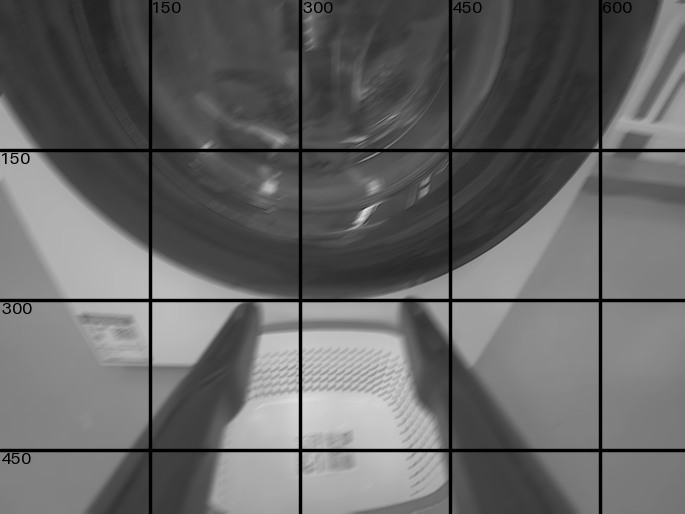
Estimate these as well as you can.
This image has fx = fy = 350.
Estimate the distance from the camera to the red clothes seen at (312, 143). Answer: It's roughly 42.1 centimetres from the lens.
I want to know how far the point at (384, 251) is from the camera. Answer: Looks like 36.4 centimetres.
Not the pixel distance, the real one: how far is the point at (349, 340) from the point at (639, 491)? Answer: Just about 49.1 centimetres.
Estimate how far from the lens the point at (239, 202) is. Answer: Estimated at 35.2 centimetres.
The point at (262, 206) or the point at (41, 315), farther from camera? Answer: That's the point at (41, 315).
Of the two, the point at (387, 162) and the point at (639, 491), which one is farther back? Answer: The point at (639, 491), it's more distant.
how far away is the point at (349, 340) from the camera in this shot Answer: It's about 50.1 centimetres away.
